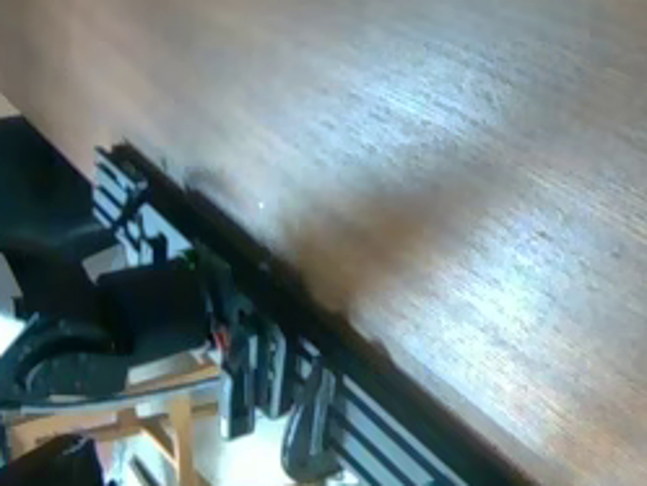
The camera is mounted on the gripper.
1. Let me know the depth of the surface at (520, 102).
Around 14.1 in.
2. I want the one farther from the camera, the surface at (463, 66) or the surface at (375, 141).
The surface at (375, 141).
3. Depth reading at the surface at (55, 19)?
Around 31.7 in.
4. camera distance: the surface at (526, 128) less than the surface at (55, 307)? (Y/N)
Y.
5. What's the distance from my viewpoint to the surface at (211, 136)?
Around 23.8 in.
